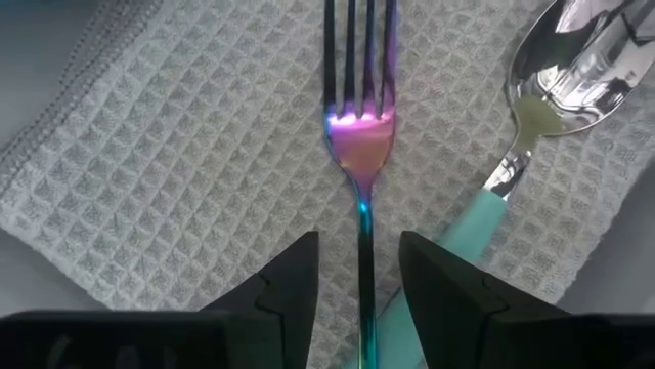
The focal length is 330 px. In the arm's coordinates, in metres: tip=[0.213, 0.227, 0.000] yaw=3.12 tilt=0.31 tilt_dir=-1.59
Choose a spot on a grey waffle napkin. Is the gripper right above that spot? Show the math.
Grey waffle napkin: pixel (184, 154)
Spot straight below the gripper: (360, 242)
Error right in the image ≈ -0.059 m
Error up in the image ≈ 0.029 m
Image right, in the arm's axes = (cos(yaw), sin(yaw)) = (cos(3.12), sin(3.12)) = (-1.000, 0.022)
Image up, in the arm's axes = (-sin(yaw), cos(yaw)) = (-0.022, -1.000)
Move = error right · image right + error up · image up = -0.059 · (-1.000, 0.022) + 0.029 · (-0.022, -1.000) = (0.058, -0.030) m
New position = tip + move = (0.213, 0.227) + (0.058, -0.030) = (0.271, 0.197) m
Length of the move = √(0.058² + (-0.030)²) = 0.065 m
Lined up (within 0.02 m)? 0.065 ≥ 0.02, so no
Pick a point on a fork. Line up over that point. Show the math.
Fork: pixel (360, 144)
Spot straight below the gripper: (360, 242)
Error right in the image ≈ -0.001 m
Error up in the image ≈ 0.032 m
Image right, in the arm's axes = (cos(yaw), sin(yaw)) = (cos(3.12), sin(3.12)) = (-1.000, 0.022)
Image up, in the arm's axes = (-sin(yaw), cos(yaw)) = (-0.022, -1.000)
Move = error right · image right + error up · image up = -0.001 · (-1.000, 0.022) + 0.032 · (-0.022, -1.000) = (0.000, -0.032) m
New position = tip + move = (0.213, 0.227) + (0.000, -0.032) = (0.213, 0.195) m
Length of the move = √(0.000² + (-0.032)²) = 0.032 m
Lined up already (within 0.02 m)? 0.032 ≥ 0.02, so no
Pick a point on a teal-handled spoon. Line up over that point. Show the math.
Teal-handled spoon: pixel (553, 72)
Spot straight below the gripper: (360, 242)
Error right in the image ≈ 0.064 m
Error up in the image ≈ 0.056 m
Image right, in the arm's axes = (cos(yaw), sin(yaw)) = (cos(3.12), sin(3.12)) = (-1.000, 0.022)
Image up, in the arm's axes = (-sin(yaw), cos(yaw)) = (-0.022, -1.000)
Move = error right · image right + error up · image up = 0.064 · (-1.000, 0.022) + 0.056 · (-0.022, -1.000) = (-0.065, -0.055) m
New position = tip + move = (0.213, 0.227) + (-0.065, -0.055) = (0.148, 0.172) m
Length of the move = √((-0.065)² + (-0.055)²) = 0.085 m
Lined up already (within 0.02 m)? 0.085 ≥ 0.02, so no
